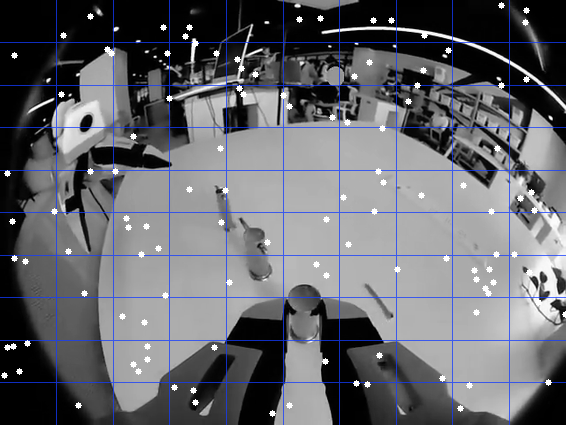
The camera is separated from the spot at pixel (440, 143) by 273 cm.
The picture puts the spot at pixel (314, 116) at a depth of 203 cm.
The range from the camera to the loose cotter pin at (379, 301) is 18 cm.
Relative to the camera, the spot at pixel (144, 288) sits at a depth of 16 cm.
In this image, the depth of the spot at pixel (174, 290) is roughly 17 cm.
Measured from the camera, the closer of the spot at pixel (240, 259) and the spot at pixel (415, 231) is the spot at pixel (240, 259).
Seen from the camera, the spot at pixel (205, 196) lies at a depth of 30 cm.
